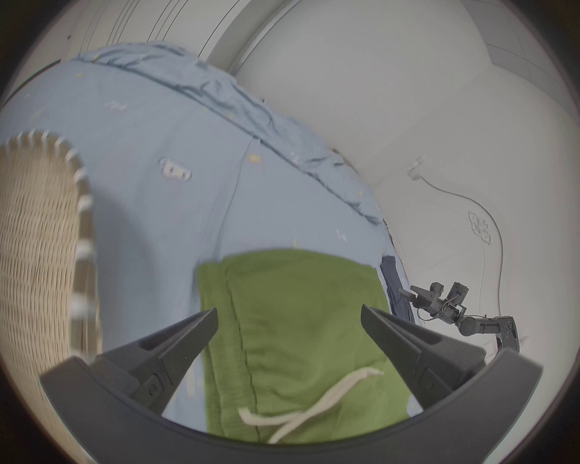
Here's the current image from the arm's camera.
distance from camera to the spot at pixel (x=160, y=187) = 15.6 cm
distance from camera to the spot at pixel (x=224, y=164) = 25.6 cm
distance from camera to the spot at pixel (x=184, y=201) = 17.1 cm
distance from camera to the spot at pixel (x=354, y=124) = 125.4 cm
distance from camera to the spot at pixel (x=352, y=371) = 16.5 cm
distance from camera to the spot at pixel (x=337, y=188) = 58.7 cm
